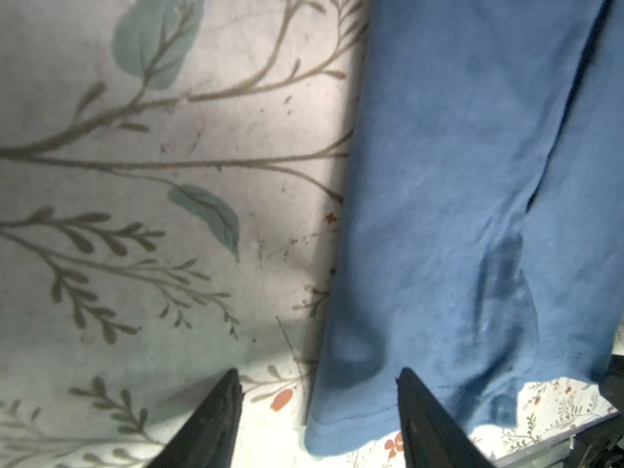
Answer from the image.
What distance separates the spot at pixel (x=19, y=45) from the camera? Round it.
I'd say 2 inches.
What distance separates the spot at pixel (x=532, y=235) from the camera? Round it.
I'd say 4 inches.
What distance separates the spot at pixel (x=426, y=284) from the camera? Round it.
I'd say 4 inches.
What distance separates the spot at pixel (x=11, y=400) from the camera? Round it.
I'd say 3 inches.
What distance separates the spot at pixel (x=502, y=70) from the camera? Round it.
I'd say 3 inches.
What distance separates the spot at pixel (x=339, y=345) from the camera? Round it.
I'd say 4 inches.
